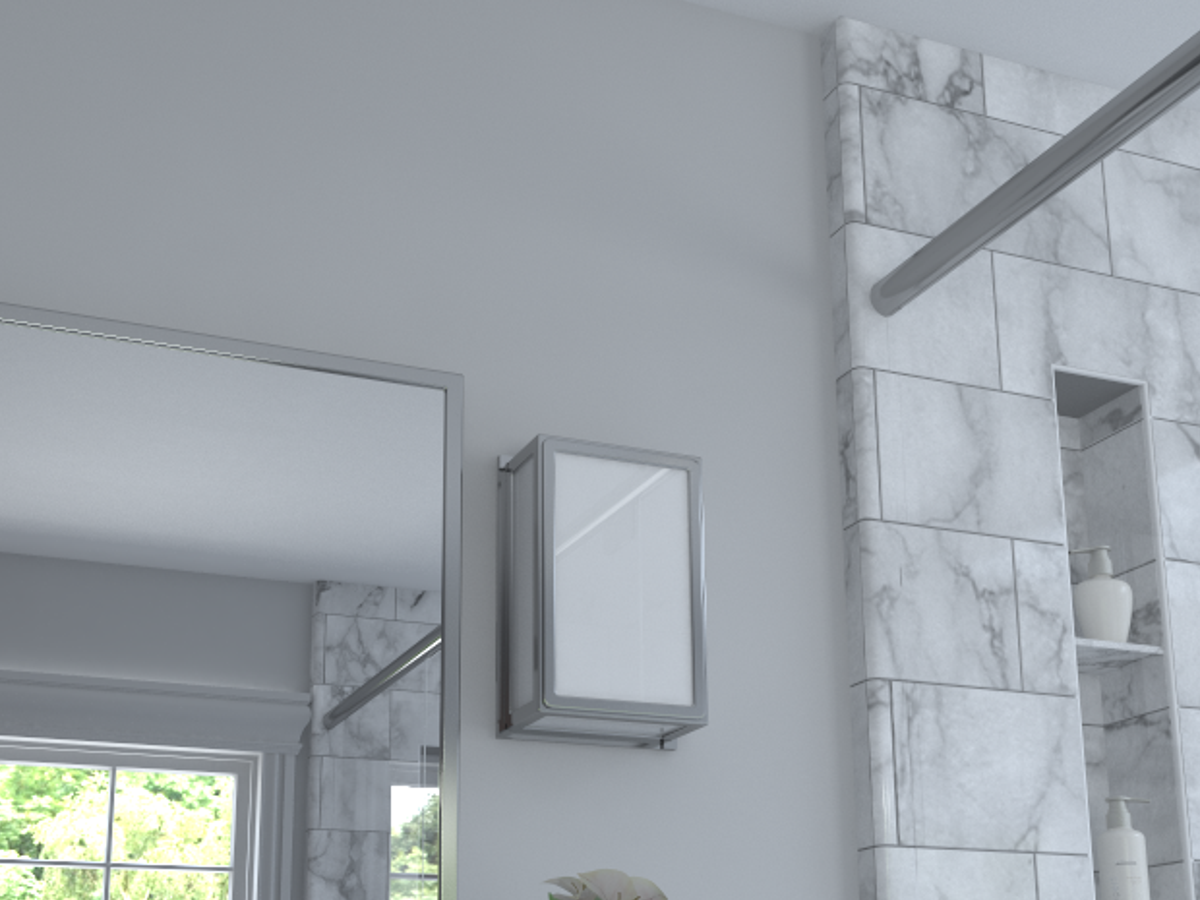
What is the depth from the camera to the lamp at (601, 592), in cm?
155.6
